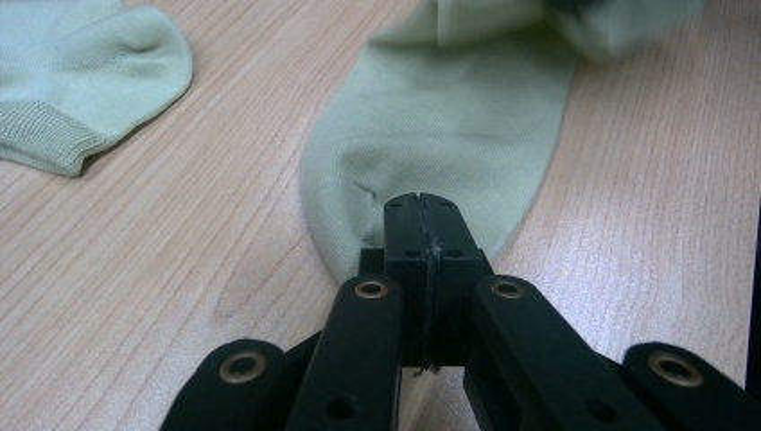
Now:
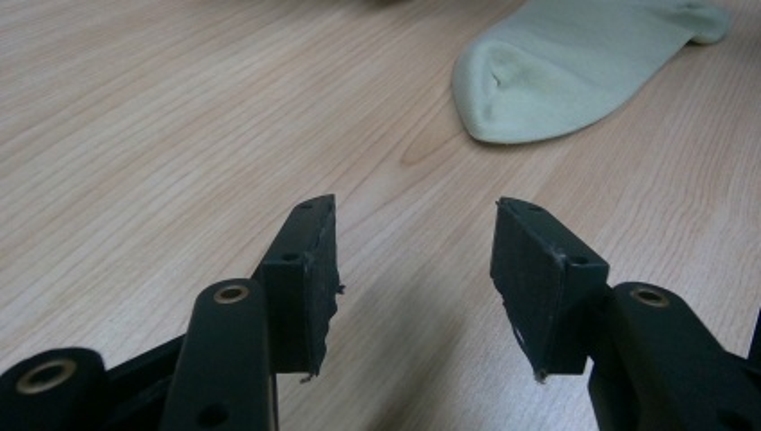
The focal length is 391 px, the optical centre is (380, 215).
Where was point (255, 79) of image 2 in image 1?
[10, 214]
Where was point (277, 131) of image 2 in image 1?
[36, 302]
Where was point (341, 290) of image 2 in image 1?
out of view
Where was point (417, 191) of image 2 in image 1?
hidden
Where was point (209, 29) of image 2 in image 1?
out of view
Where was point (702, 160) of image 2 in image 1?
[637, 206]
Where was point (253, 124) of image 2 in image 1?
[0, 297]
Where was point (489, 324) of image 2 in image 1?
out of view
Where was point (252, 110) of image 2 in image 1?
[0, 271]
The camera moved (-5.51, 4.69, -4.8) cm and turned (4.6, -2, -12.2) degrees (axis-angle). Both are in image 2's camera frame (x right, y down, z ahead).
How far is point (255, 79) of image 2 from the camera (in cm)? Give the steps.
Same point in image 1: (10, 214)
Lens distortion: small
With the camera's turn undone = (10, 214) rotated by (-4.6, 2, 12.2) degrees = (42, 171)
Parallax in x = 42 - 255 = -213 px
Pixels from centre = 42 - 380 = -338 px
Depth = (focal length * move right - pixels from centre * move ahead) / parallax = (391 * (-5.51) - (-338) * (-4.8)) / (-213) = (-2154.41 - 1622.4) / (-213) = -3776.81 / (-213) = 17.7 cm
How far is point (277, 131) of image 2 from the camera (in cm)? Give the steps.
Same point in image 1: (36, 302)
Lens distortion: small
With the camera's turn undone = (36, 302) rotated by (-4.6, 2, 12.2) degrees = (42, 259)
Parallax in x = 42 - 277 = -235 px
Pixels from centre = 42 - 380 = -338 px
Depth = (focal length * move right - pixels from centre * move ahead) / parallax = (391 * (-5.51) - (-338) * (-4.8)) / (-235) = (-2154.41 - 1622.4) / (-235) = -3776.81 / (-235) = 16.1 cm
